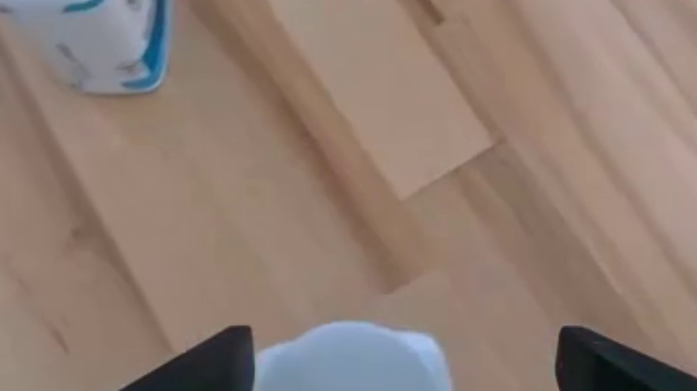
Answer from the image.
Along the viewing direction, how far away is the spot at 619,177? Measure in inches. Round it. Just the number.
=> 8
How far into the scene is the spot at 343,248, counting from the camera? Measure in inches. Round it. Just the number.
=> 8
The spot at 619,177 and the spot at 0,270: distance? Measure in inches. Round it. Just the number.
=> 9
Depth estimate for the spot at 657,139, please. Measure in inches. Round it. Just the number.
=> 9
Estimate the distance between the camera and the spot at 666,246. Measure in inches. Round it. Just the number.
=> 8
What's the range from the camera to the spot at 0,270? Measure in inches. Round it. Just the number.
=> 8
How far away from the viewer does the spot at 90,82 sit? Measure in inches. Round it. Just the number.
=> 8
